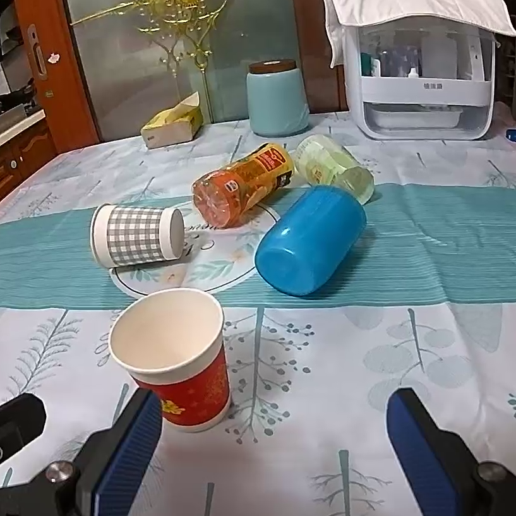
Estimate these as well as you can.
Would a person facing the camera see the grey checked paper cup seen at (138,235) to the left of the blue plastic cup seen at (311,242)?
No.
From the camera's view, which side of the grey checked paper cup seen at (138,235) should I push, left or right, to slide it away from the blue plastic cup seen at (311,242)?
Right.
